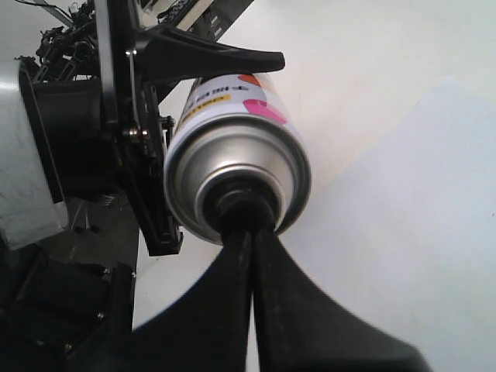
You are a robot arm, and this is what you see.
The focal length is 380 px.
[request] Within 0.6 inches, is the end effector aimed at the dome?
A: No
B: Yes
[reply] A
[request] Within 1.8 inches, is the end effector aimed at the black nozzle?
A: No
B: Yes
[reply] B
